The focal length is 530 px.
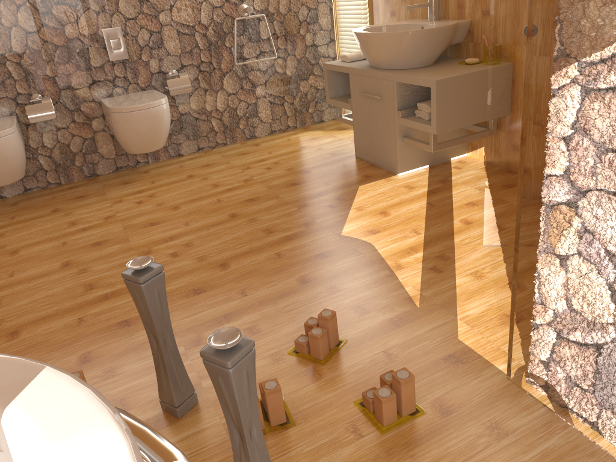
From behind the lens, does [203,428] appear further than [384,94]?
No

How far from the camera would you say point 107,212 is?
10.0ft

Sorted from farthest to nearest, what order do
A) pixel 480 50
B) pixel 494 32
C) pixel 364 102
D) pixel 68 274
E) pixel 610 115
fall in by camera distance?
pixel 364 102 > pixel 480 50 > pixel 68 274 > pixel 494 32 > pixel 610 115

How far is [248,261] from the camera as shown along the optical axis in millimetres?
2312

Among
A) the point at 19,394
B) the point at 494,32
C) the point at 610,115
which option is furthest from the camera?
the point at 494,32

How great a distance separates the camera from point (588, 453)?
125cm

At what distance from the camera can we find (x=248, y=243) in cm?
247

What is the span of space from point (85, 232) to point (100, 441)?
251 cm

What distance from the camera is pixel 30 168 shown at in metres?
3.49

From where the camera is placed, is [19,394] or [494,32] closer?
[19,394]

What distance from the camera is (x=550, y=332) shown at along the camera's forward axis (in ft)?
4.26

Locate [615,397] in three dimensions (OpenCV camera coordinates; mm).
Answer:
(679, 369, 1179)

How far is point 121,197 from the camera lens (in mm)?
3263

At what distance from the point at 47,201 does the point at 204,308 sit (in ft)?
6.20

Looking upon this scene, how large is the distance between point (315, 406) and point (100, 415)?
3.31 feet

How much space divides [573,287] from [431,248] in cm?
104

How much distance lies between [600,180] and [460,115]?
5.61ft

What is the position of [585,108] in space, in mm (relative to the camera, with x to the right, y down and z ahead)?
(541, -239, 1042)

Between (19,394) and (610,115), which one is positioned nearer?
(19,394)

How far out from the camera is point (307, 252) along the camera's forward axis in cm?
233

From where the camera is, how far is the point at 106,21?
3405mm

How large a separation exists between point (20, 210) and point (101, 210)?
570mm

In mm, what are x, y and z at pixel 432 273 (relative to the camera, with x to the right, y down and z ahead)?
(479, 163, 2056)
